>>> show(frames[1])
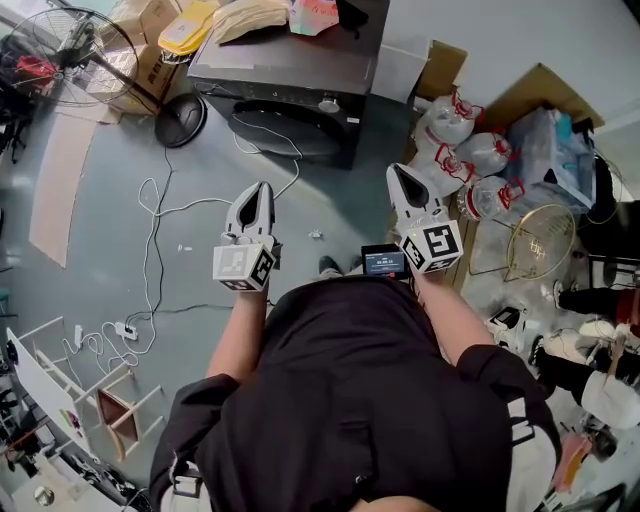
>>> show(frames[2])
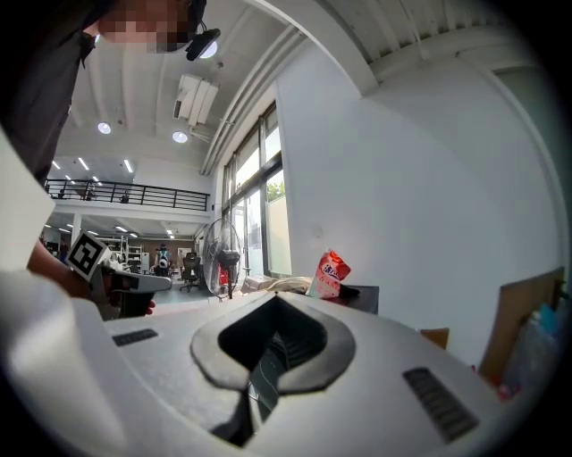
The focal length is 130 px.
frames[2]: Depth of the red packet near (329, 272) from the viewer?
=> About 0.63 metres.
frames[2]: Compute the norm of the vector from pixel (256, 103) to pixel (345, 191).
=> About 3.37 metres.
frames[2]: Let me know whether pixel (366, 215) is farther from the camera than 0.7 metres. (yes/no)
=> Yes.
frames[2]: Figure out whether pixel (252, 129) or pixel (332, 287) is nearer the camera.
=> Pixel (332, 287).
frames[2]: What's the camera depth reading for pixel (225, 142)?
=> About 3.89 metres.
